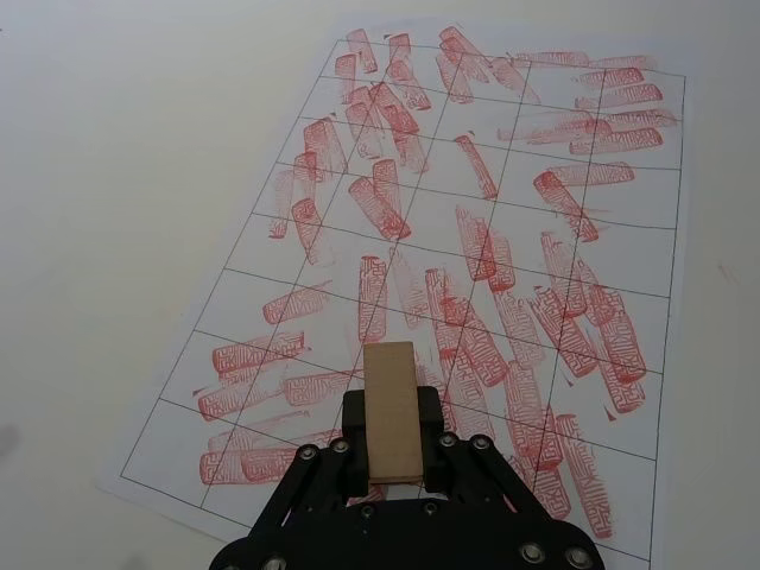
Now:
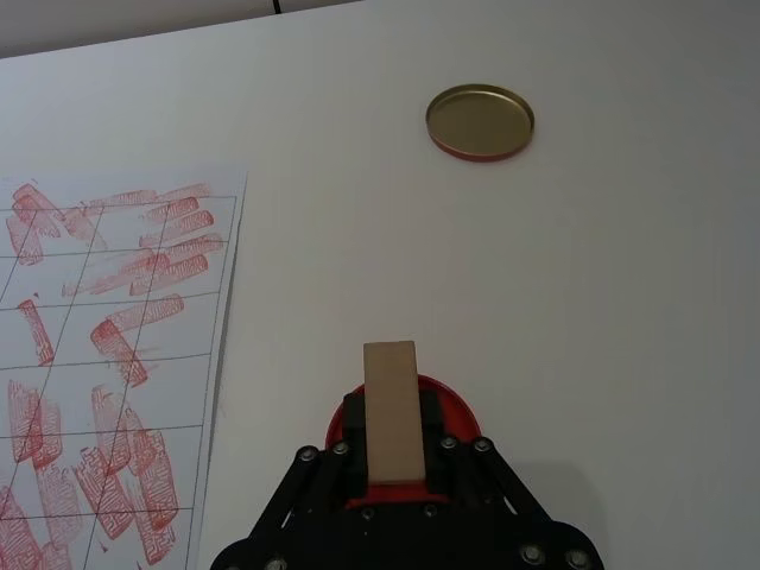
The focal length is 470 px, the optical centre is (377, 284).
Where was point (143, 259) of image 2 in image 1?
[580, 121]
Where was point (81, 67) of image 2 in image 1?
out of view
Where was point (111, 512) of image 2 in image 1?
[573, 352]
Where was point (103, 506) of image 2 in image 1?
[564, 344]
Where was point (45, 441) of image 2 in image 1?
[498, 268]
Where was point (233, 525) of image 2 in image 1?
[711, 403]
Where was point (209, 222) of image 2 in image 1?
[658, 97]
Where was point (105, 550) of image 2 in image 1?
[570, 384]
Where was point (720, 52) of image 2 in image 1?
out of view
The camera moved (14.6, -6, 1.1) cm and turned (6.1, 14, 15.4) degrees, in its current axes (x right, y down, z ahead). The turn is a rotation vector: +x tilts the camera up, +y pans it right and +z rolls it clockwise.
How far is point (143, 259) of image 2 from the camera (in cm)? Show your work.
Match in image 1: (580, 121)
Lens distortion: small
With the camera's turn undone = (580, 121) rotated by (-6.1, -14, -15.4) degrees = (413, 154)
Disparity in x = 413 − 143 = 270 px
Pixels from centre = 413 − 377 = 36 px
Depth = (focal length × move right − pixels from centre × move ahead) / disparity = (470 × 14.6 − 36 × 1.1) / 270 = (6862 − 39.6) / 270 = 6822.4 / 270 = 25.3 cm
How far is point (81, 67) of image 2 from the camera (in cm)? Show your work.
Match in image 1: out of view, so can't triangulate
Depth ≈ 33.2 cm
